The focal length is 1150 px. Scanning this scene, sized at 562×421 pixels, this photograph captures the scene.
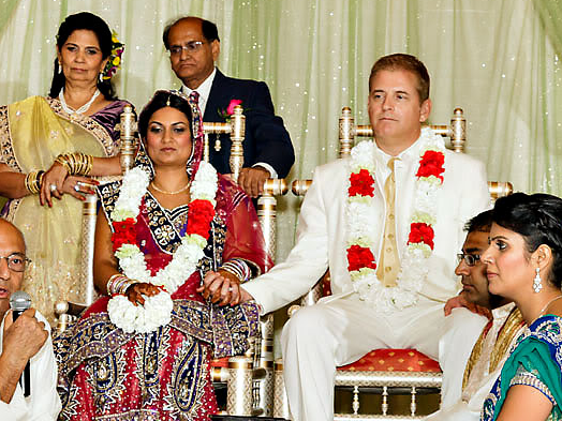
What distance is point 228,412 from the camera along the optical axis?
4112 millimetres

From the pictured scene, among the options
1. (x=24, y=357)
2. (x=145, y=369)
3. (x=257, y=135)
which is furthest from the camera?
(x=257, y=135)

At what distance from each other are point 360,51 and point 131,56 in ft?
4.01

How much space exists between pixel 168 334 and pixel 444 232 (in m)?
1.23

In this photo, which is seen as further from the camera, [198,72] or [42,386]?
[198,72]

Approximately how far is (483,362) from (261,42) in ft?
9.47

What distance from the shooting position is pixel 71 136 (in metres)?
5.32

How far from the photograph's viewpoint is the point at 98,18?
17.3ft

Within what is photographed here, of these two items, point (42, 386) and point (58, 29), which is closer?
point (42, 386)

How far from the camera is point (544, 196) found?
3.15 meters

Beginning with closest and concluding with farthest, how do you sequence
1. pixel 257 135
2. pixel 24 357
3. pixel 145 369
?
pixel 24 357 < pixel 145 369 < pixel 257 135

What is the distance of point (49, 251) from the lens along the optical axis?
528 cm

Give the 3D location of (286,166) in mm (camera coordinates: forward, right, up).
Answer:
(5078, 25, 194)

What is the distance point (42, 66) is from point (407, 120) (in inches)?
86.0

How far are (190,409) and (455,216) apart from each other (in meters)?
1.36

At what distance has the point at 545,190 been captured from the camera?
566 cm

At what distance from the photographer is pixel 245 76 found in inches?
237

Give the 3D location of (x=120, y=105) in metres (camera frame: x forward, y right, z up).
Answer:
(5.32, -0.74, 0.49)

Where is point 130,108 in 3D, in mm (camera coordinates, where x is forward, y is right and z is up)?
(5132, -675, 456)

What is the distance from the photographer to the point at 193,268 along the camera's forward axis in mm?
4596

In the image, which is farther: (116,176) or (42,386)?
(116,176)

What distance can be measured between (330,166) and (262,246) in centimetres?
46

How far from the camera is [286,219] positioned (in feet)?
19.5
